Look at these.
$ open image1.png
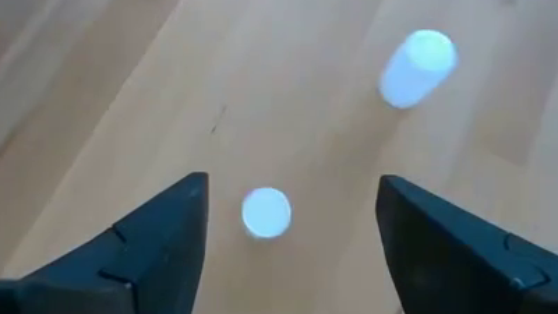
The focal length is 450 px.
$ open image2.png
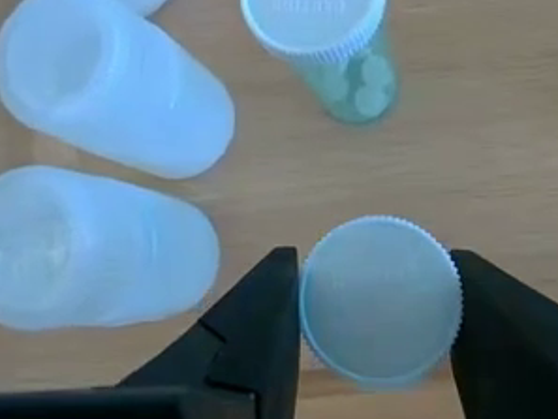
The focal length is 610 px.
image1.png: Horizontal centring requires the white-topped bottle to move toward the left.
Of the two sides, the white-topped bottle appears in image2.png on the left.
